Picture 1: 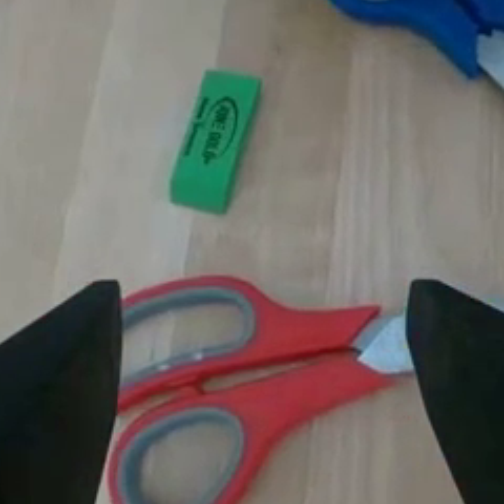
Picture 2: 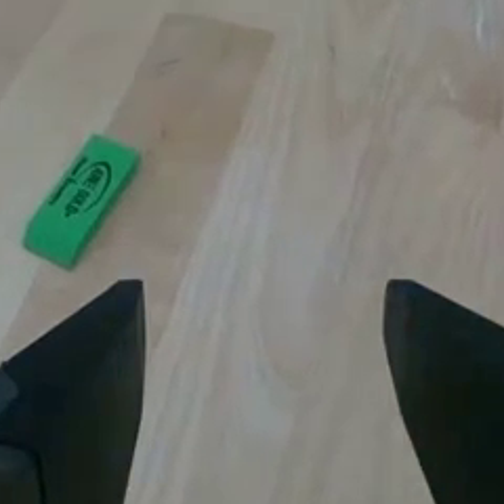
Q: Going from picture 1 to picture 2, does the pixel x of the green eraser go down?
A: yes
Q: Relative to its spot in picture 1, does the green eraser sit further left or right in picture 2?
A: left
